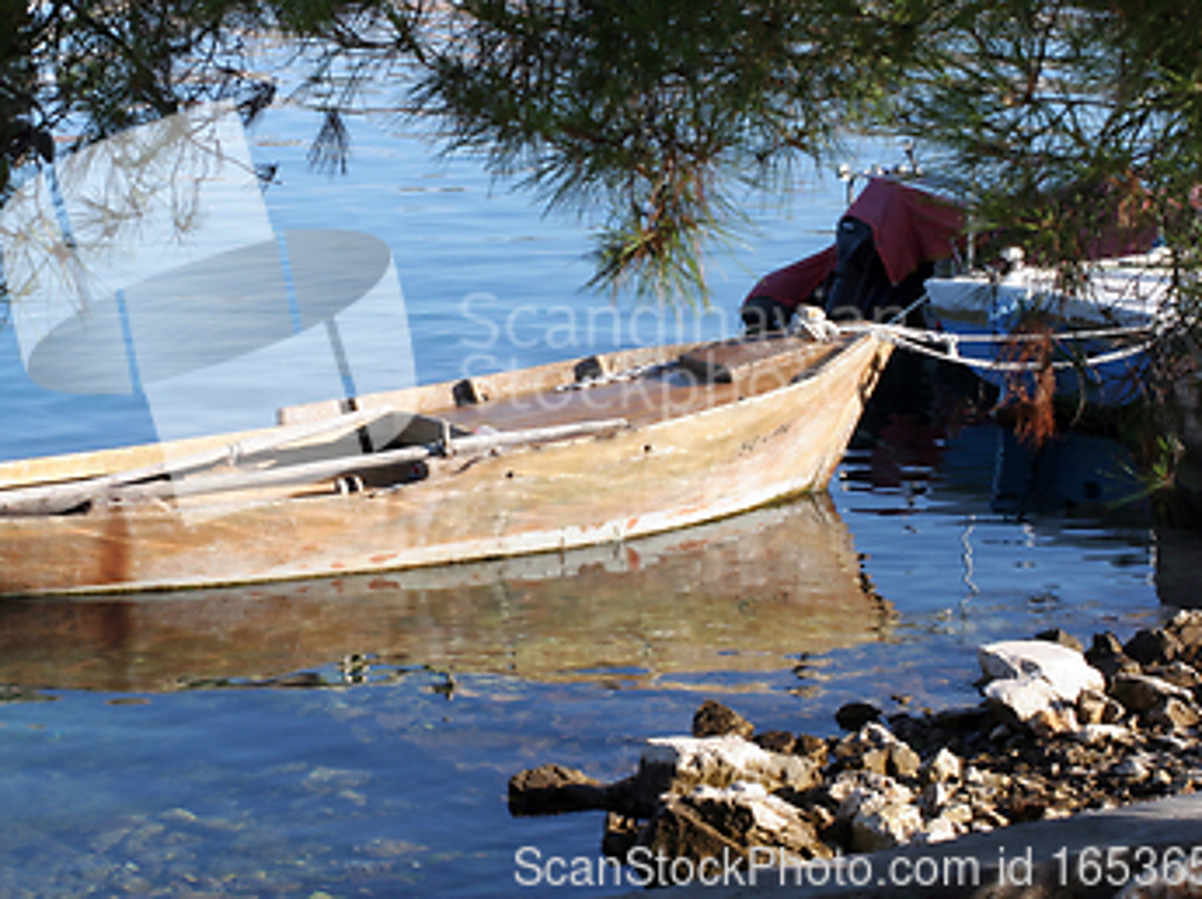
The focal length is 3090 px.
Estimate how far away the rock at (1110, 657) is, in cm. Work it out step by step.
Edges: (1096, 633), (1128, 672)
True size ≈ 24.4 cm
Size in the image = √((1128 − 1096)² + (672 − 633)²) = 50 px
Distance from the camera = focal length × true size ÷ size in the image = 3090 × 24.4 ÷ 50 = 1507.9 cm
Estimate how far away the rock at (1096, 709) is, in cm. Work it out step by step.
Edges: (1075, 709), (1123, 709)
True size ≈ 20.3 cm
Size in the image = 1123 − 1075 = 48 px
Distance from the camera = focal length × true size ÷ size in the image = 3090 × 20.3 ÷ 48 = 1306.8 cm
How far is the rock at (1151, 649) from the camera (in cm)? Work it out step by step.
Edges: (1123, 649), (1180, 644)
True size ≈ 27.5 cm
Size in the image = √((1180 − 1123)² + (649 − 644)²) = 57 px
Distance from the camera = focal length × true size ÷ size in the image = 3090 × 27.5 ÷ 57 = 1490.8 cm
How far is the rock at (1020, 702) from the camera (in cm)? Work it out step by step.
Edges: (985, 704), (1059, 697)
True size ≈ 31.7 cm
Size in the image = √((1059 − 985)² + (704 − 697)²) = 74 px
Distance from the camera = focal length × true size ÷ size in the image = 3090 × 31.7 ÷ 74 = 1323.7 cm
